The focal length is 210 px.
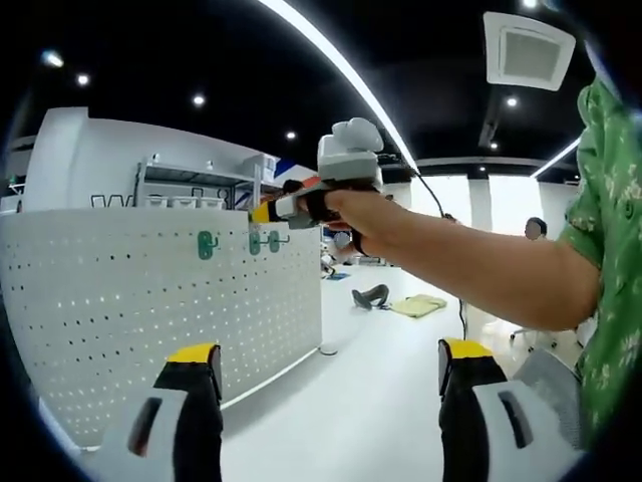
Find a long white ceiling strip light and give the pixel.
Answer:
(341, 61)

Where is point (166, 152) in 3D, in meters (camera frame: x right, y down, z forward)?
(-2.052, -1.204, 1.939)

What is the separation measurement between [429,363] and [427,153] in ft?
15.85

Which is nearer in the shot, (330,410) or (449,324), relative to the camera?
(330,410)

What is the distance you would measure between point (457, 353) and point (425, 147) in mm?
4781

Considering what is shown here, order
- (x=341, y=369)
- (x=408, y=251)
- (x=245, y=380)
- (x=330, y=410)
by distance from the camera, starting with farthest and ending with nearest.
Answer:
(x=341, y=369), (x=245, y=380), (x=330, y=410), (x=408, y=251)

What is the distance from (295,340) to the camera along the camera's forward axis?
1.582 ft

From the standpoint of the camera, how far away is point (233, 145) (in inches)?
113.25

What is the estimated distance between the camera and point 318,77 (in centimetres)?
197.8

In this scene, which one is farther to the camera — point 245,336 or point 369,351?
point 369,351

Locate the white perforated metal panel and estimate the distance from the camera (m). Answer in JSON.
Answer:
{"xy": [150, 301], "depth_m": 0.212}

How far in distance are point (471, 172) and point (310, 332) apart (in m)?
5.90

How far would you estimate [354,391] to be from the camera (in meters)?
0.37

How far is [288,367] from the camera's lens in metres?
0.46

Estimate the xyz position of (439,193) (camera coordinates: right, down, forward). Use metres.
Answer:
(3.038, -1.410, 4.963)

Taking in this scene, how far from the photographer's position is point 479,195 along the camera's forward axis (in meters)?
4.40

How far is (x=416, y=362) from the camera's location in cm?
45.3

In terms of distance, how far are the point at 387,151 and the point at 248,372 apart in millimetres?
4923

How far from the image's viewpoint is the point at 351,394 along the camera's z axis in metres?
0.36
